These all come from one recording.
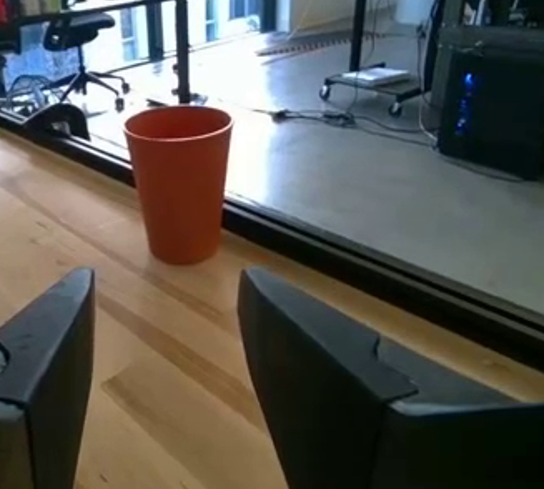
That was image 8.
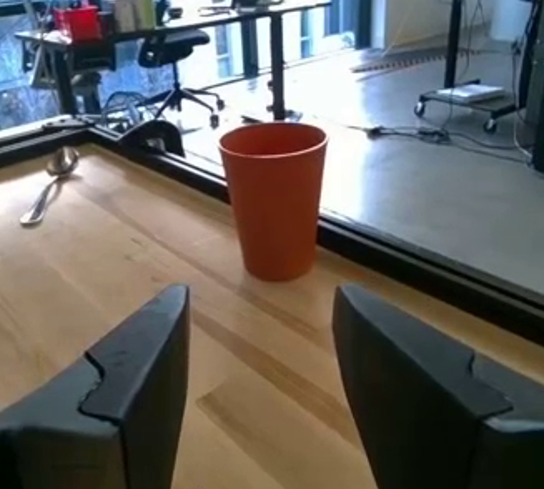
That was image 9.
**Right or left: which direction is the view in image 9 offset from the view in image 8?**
left

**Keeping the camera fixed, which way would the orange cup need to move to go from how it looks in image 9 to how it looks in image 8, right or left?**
left

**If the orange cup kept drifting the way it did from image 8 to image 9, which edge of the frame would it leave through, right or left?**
right

